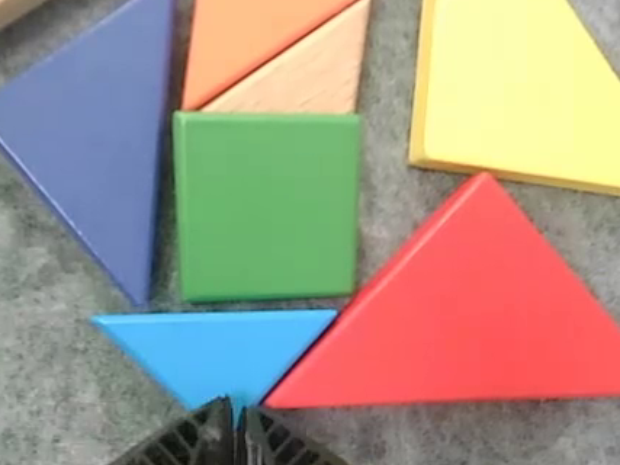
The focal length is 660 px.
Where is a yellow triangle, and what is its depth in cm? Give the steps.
Location: (521, 98)
Opposite edges: (544, 183), (569, 4)
Span in pixels = √((569 - 544)² + (183 - 4)²) = 181 px
Real span ≈ 4.0 cm
Distance from the camera = focal length × real span / span in pixels = 660 × 4.0 / 181 = 14.6 cm
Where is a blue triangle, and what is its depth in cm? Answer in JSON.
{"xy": [79, 122], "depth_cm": 12.4}
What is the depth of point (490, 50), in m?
0.145
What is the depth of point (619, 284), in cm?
15.5
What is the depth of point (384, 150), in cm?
14.5
